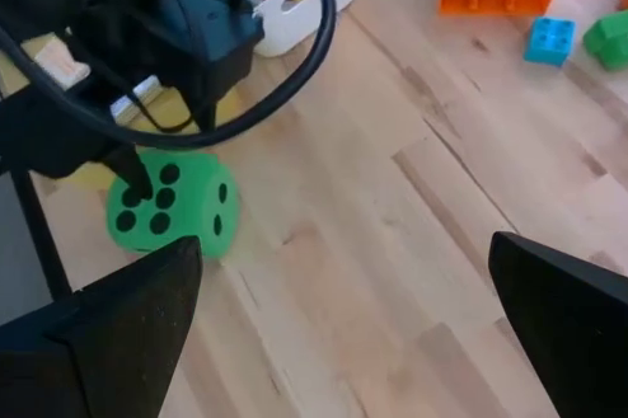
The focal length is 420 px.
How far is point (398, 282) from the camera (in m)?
0.334
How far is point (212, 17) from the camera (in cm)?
23.0
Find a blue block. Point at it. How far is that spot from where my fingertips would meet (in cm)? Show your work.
Where the fingertips would meet: pixel (357, 256), depth ~ 10.9 cm
Blue block: pixel (549, 43), depth ~ 34.3 cm
Ahead = object depth - fingertip depth = 34.3 - 10.9 = 23.4 cm
Right of the fingertips ~ 18.4 cm
Down from the fingertips ~ -13.7 cm
Total distance = sqrt(ahead**2 + right**2 + down**2) = sqrt(23.4**2 + 18.4**2 + (-13.7)**2) = 32.8 cm
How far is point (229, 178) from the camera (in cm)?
35.9
